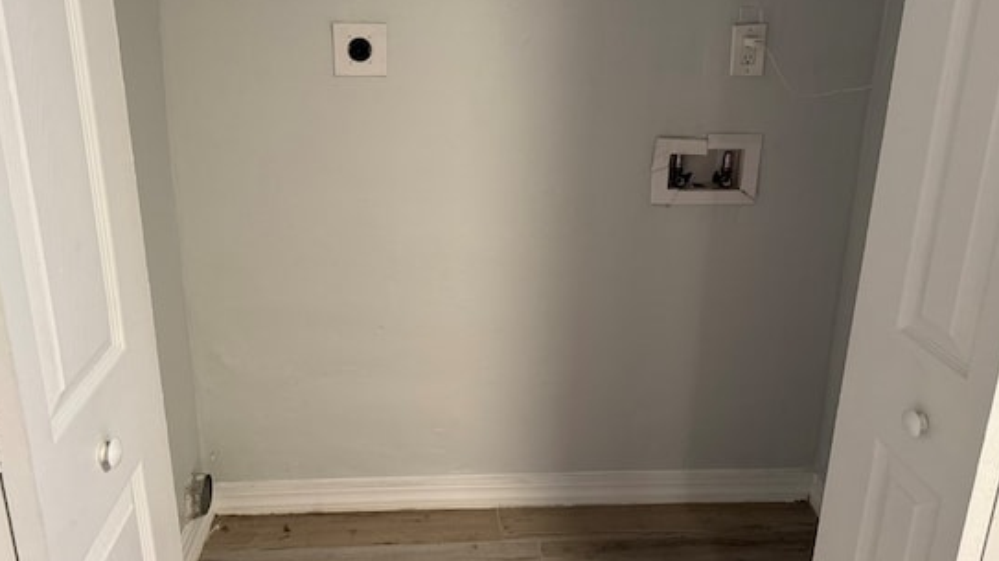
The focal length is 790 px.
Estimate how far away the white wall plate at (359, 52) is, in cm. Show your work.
Opposite edges: (332, 49), (387, 49)
Real size ~ 12.9 cm
Size in the image = 387 - 332 = 55 px
Distance from the camera = focal length * real size / size in the image = 790 * 12.9 / 55 = 185.3 cm
